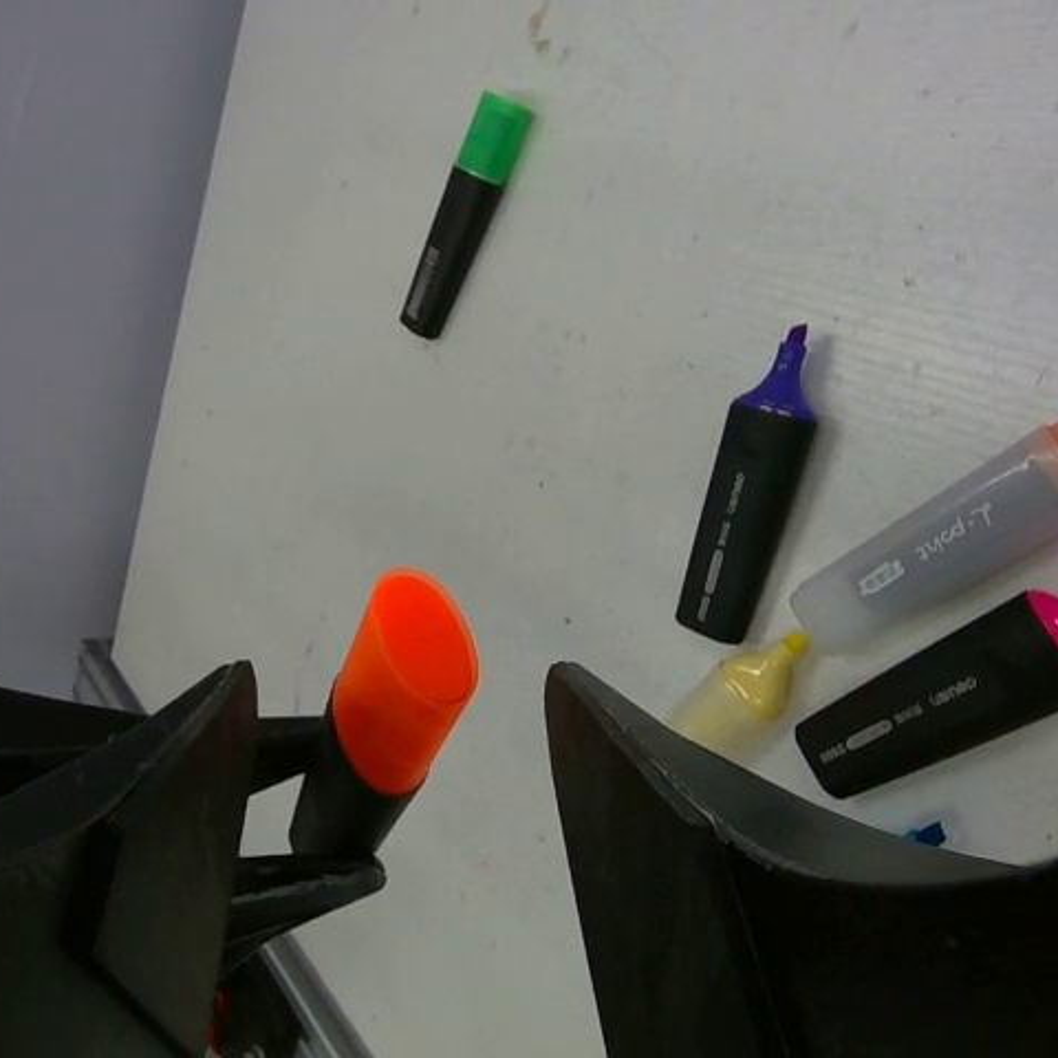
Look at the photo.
the orange plastic cap at (406, 682) compared to the blocky green plastic cap at (501, 126), nearer:
The orange plastic cap.
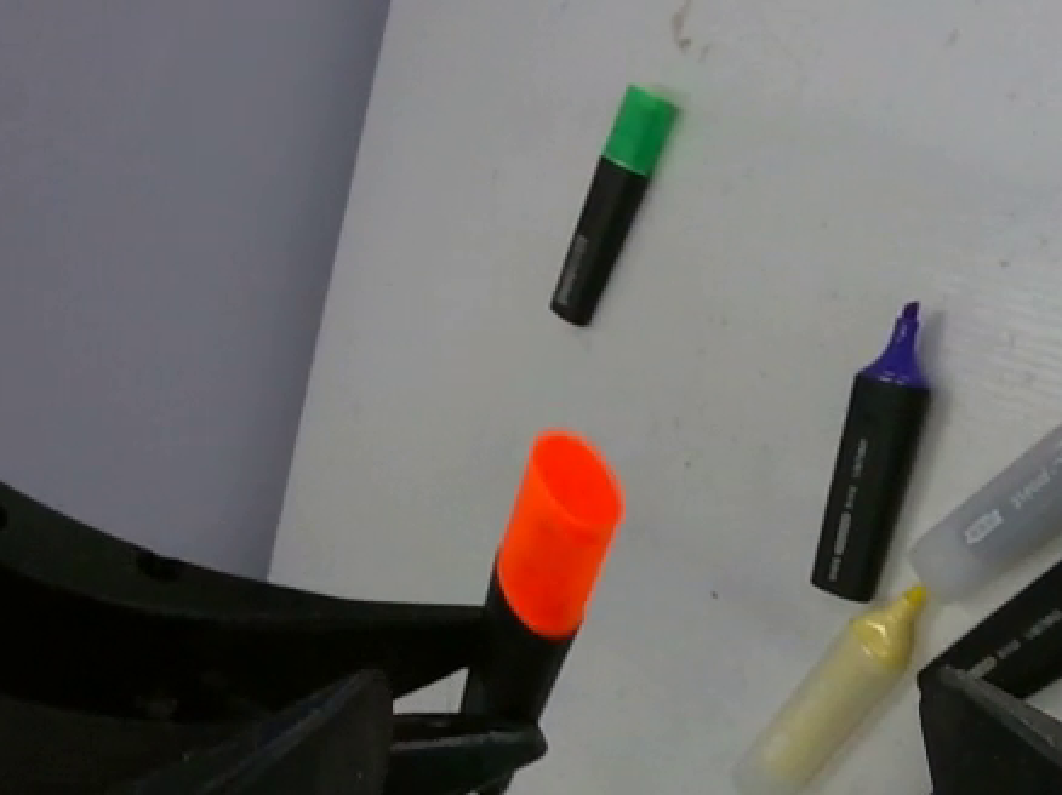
the orange plastic cap at (566, 512) compared to the blocky green plastic cap at (641, 124), nearer:
The orange plastic cap.
